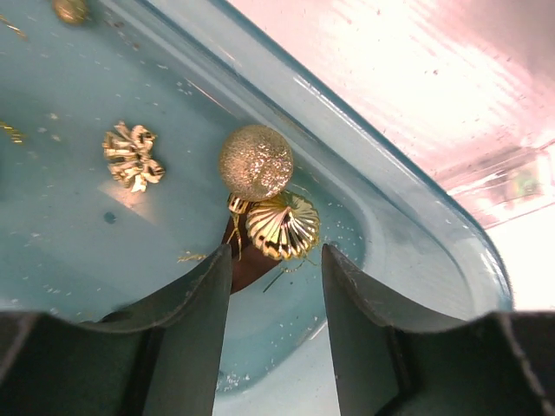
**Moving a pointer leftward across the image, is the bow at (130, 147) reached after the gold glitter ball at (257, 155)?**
Yes.

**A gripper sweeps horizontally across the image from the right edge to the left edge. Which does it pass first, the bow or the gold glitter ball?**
The gold glitter ball.

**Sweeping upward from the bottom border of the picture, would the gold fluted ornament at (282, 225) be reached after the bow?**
No.

